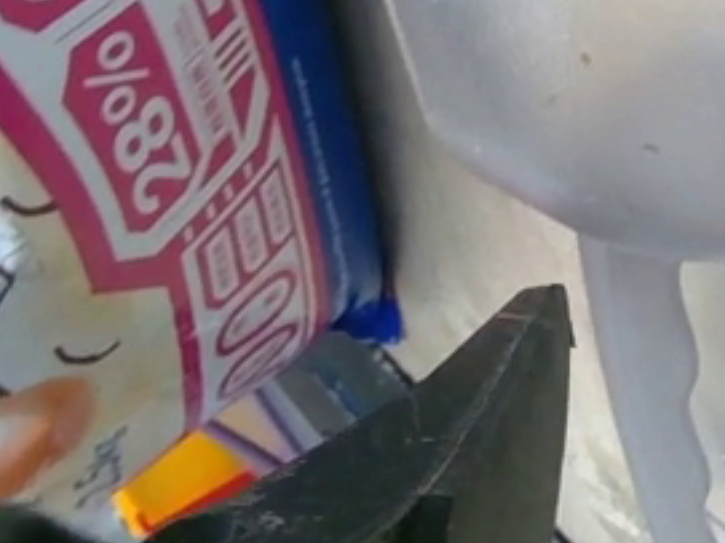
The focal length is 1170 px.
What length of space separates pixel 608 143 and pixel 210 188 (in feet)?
0.380

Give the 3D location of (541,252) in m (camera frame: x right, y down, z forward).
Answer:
(0.040, -0.004, 0.262)

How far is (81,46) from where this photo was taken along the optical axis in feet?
0.760

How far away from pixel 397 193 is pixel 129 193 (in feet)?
0.325

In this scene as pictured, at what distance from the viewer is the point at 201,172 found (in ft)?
0.859

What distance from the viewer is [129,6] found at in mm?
237

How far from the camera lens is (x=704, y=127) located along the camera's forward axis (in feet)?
0.496

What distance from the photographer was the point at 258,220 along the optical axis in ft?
0.916

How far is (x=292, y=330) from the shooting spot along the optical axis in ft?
1.048

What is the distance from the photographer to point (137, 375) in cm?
27.3

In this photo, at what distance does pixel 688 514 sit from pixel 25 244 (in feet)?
0.474

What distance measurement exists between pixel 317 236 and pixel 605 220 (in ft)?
0.433

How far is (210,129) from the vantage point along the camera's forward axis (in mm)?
259

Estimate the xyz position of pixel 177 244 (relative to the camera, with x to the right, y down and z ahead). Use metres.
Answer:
(-0.036, -0.006, 0.263)

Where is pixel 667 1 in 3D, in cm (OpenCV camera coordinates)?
(3.9, -3.5, 14.5)

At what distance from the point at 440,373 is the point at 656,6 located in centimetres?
6.3

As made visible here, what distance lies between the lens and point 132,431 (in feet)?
0.939

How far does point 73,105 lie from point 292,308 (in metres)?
0.095
